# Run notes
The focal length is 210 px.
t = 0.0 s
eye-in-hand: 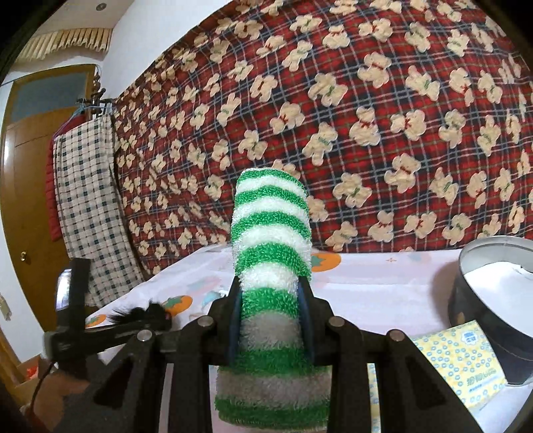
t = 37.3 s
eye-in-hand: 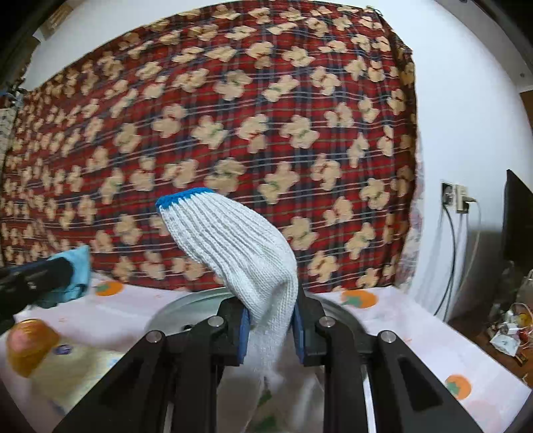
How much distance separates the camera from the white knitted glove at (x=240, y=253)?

Around 9.5 centimetres.

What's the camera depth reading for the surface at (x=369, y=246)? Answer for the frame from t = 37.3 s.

That's 45.0 centimetres.

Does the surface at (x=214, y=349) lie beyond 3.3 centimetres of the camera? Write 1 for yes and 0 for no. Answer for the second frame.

1

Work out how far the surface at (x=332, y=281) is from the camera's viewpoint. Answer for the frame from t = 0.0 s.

Close to 35.8 centimetres.

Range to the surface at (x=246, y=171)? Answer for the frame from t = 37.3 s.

Roughly 38.5 centimetres.

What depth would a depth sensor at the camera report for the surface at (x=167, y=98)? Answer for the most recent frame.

I'd say 33.6 centimetres.

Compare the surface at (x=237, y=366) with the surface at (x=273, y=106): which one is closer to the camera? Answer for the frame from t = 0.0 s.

The surface at (x=237, y=366) is closer.

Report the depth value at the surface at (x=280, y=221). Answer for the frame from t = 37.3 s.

It's about 41.9 centimetres away.

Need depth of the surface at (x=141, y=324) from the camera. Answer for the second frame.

28.4 centimetres or so.

